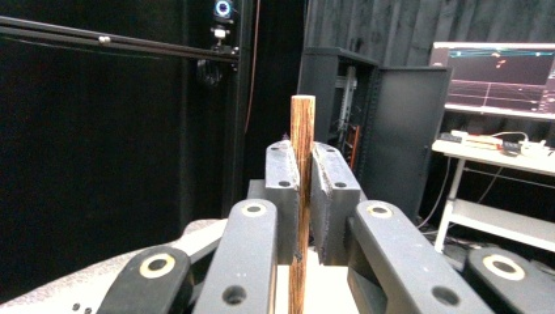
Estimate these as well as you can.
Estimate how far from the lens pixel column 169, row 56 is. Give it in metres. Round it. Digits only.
1.14
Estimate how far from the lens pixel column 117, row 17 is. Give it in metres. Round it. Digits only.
0.94
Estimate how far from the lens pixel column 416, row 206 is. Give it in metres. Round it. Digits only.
1.55
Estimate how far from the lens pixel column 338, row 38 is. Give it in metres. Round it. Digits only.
2.08
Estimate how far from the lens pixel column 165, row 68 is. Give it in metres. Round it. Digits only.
1.13
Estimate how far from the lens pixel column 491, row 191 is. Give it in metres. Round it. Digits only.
1.68
